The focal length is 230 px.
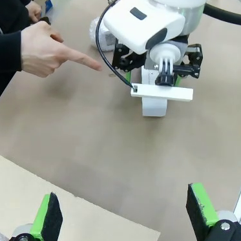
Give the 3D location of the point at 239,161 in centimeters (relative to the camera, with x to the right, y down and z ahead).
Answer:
(25.4, 8.5, 45.0)

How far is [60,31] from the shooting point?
60.0cm

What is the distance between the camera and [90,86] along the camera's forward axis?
0.531 meters

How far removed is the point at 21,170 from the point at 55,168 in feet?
0.368

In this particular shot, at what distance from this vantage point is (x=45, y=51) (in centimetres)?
38.8

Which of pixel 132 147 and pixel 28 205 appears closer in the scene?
pixel 28 205

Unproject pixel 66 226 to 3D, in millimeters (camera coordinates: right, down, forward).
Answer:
(-81, 161, 324)

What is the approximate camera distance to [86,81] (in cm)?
53.5

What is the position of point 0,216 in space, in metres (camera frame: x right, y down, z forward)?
(-0.200, 0.159, 0.331)

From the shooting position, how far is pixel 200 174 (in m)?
0.445

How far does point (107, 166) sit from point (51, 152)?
0.404ft

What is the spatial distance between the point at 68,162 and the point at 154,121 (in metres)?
0.199

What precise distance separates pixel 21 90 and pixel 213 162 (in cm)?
47.3

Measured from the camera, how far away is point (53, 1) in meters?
1.930

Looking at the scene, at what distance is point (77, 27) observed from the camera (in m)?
0.602

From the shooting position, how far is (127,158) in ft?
1.531

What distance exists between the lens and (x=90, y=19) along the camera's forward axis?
61.0cm

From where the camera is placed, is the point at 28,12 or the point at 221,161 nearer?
the point at 221,161

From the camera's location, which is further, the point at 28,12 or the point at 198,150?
the point at 28,12

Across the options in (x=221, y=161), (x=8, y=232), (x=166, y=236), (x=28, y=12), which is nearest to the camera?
(x=8, y=232)

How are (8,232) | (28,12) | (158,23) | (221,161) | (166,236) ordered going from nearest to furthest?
(158,23), (8,232), (166,236), (221,161), (28,12)

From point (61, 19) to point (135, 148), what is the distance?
425mm

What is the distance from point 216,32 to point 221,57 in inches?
3.30
